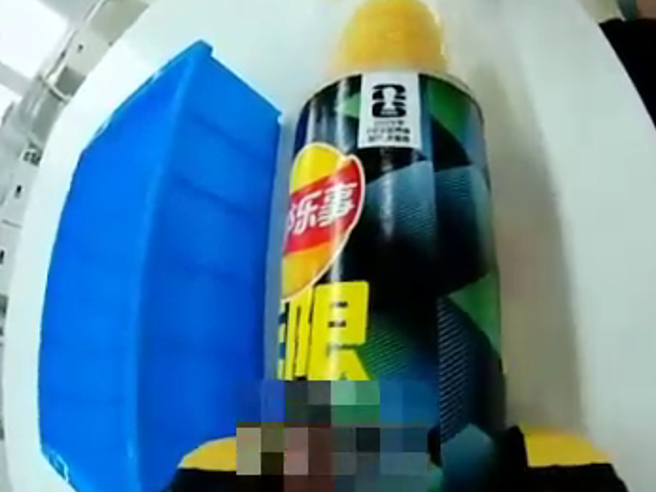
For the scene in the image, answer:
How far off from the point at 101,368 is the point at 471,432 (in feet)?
0.85

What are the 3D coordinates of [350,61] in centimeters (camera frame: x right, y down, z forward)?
(0.5, -5.7, 11.4)

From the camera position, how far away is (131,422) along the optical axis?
119 millimetres

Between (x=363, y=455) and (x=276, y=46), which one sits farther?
(x=276, y=46)

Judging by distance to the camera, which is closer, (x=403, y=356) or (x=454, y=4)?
(x=403, y=356)

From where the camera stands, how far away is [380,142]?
0.10 meters

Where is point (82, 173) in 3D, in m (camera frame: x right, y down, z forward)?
(-0.192, -0.054, 0.261)

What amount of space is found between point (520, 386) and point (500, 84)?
0.418ft

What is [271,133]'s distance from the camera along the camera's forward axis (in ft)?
0.73

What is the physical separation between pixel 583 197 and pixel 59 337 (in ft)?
1.01

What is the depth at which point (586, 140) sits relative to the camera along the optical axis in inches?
4.94

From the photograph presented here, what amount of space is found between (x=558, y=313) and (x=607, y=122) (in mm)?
78

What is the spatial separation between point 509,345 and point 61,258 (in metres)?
0.28

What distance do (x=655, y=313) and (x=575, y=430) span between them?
4.7 cm

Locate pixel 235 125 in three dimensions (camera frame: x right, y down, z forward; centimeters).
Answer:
(-4.9, -6.1, 19.6)

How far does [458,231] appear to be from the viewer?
9.2 centimetres

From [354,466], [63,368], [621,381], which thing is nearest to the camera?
[354,466]

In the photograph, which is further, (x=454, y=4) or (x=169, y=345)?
(x=454, y=4)

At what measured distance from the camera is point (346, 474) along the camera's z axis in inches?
2.91

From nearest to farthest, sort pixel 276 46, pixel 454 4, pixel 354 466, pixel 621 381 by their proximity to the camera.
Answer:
pixel 354 466, pixel 621 381, pixel 454 4, pixel 276 46

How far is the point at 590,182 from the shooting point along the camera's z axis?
0.398ft

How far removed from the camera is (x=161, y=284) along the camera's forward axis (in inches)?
5.63

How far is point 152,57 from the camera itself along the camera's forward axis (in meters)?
0.48
